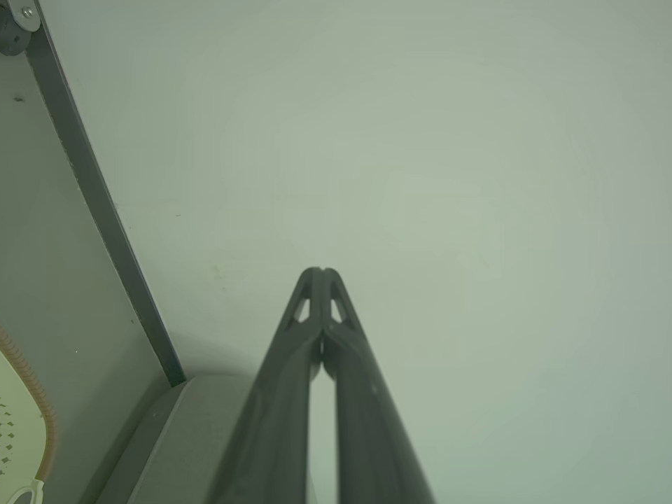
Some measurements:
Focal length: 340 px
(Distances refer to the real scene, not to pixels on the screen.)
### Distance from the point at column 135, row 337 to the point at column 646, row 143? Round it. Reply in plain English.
About 41 inches apart.

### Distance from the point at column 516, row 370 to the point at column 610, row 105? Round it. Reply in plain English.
About 22 inches apart.

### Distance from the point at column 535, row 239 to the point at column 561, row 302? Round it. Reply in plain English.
About 6 inches apart.

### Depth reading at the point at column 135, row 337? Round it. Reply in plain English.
Roughly 29 inches from the viewpoint.

